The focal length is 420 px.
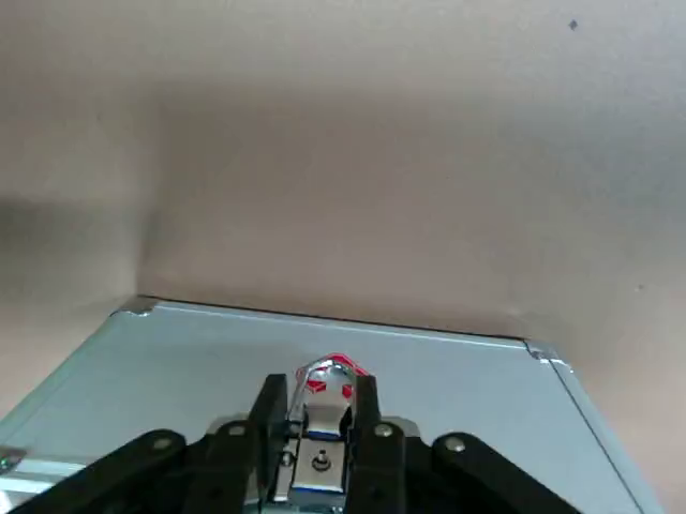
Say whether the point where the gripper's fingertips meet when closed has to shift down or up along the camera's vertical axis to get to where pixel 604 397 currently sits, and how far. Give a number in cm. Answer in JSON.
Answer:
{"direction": "down", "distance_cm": 3.2}

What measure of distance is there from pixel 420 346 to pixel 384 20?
155mm

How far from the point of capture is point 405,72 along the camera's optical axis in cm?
18.6

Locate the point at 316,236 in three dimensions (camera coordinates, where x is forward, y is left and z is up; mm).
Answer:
(220, 15, 14)

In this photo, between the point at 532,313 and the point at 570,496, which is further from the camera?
the point at 532,313

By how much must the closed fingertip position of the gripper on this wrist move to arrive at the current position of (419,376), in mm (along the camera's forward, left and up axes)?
(39, -43, -3)

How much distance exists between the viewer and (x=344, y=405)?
0.16 m

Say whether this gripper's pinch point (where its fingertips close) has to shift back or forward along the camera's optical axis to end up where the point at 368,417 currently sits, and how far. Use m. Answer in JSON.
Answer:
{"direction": "back", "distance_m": 0.037}

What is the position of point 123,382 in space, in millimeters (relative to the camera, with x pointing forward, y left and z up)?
(172, 92, -50)

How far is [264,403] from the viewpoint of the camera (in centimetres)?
12.8

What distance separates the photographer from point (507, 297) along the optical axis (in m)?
0.23

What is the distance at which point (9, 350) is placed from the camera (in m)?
0.26

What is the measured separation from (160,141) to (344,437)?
16.2 cm

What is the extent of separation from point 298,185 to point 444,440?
142 millimetres

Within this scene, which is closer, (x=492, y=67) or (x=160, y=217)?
(x=492, y=67)

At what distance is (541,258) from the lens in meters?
0.22

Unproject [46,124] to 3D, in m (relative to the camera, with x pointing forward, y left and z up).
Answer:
(0.204, 0.147, 0.068)

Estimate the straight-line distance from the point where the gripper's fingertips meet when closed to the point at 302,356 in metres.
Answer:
0.05

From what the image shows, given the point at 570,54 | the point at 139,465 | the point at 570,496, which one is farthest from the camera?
the point at 570,54

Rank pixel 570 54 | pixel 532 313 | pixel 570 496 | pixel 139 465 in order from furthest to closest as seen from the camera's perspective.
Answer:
pixel 532 313 → pixel 570 54 → pixel 570 496 → pixel 139 465

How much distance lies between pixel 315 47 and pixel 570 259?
0.17 meters

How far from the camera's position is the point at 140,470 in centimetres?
9.4

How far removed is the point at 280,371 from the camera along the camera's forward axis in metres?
0.19

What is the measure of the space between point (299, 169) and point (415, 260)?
77 mm

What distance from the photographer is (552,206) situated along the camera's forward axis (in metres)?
0.21

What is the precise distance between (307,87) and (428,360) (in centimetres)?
14.3

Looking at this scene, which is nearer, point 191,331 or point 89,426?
point 89,426
